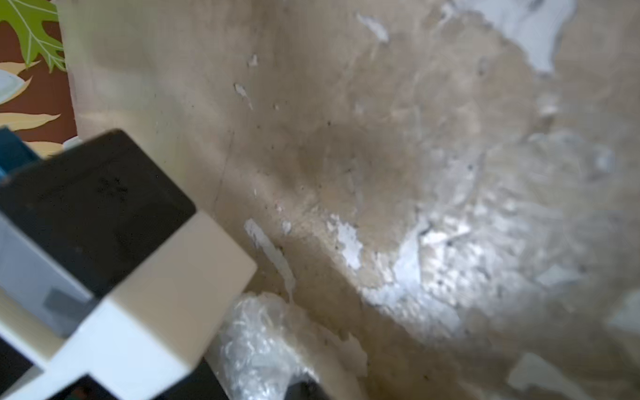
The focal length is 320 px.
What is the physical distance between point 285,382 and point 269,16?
10.4 cm

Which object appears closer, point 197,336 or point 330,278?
point 197,336

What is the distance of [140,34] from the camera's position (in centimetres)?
18.5

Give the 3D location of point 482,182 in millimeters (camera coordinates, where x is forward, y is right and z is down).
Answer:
(63, 31, -3)

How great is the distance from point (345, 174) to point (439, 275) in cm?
3.4

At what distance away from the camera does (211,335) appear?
0.203 feet

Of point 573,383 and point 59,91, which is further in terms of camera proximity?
point 59,91

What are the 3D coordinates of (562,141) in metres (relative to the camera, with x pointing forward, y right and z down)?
(0.053, 0.039, -0.009)

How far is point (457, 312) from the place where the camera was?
7.1 centimetres

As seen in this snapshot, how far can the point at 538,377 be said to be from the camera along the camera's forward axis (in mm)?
61

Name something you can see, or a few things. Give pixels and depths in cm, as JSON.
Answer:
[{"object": "bubble wrap", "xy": [261, 336], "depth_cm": 9.8}]

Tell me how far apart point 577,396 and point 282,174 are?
88 mm

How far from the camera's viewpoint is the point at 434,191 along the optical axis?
0.070 metres

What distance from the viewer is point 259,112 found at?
111 millimetres

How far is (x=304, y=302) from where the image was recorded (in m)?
0.112

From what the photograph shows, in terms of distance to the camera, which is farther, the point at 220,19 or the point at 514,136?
the point at 220,19

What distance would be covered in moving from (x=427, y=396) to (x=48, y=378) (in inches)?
3.57

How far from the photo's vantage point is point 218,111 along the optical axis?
0.436 feet
